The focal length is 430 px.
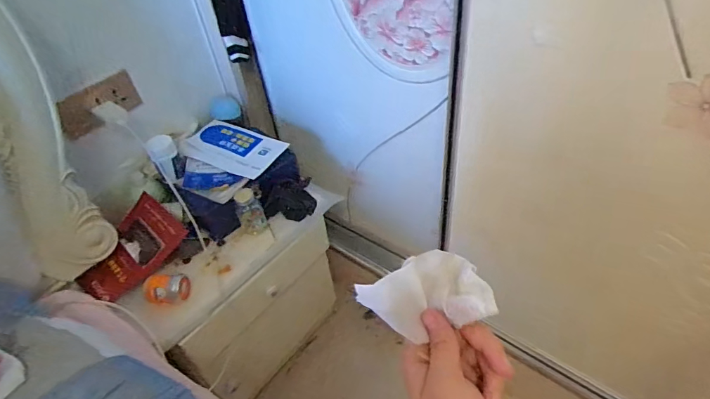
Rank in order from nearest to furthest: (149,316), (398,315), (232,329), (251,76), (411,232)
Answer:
(398,315) < (149,316) < (232,329) < (251,76) < (411,232)

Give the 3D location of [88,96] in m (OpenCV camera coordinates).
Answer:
(-0.472, -0.183, 0.771)

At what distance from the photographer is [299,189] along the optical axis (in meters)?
0.95

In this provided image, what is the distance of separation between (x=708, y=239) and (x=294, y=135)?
2.947ft

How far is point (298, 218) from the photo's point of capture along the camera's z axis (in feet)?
3.12

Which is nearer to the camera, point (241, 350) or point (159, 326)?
point (159, 326)

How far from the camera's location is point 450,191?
0.78m

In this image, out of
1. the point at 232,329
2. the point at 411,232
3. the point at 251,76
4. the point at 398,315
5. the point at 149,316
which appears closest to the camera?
the point at 398,315

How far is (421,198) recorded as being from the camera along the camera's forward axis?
1.35 meters

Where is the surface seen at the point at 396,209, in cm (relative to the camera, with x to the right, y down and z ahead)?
(12.7, 3.1, 132.5)

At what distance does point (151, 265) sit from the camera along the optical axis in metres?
0.82

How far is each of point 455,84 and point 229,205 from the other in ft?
1.64

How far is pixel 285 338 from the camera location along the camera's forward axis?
104.1 cm

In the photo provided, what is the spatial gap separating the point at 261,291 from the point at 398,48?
1.808 ft

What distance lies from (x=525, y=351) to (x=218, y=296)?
2.076ft

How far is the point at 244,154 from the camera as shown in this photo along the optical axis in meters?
0.93

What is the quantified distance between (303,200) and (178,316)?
13.43 inches

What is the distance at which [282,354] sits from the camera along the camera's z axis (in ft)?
3.48

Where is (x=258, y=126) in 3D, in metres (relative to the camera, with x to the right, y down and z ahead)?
(-0.245, -0.184, 1.101)

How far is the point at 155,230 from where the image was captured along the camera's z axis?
0.85m

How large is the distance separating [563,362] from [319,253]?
22.18 inches

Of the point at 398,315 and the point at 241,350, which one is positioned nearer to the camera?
the point at 398,315
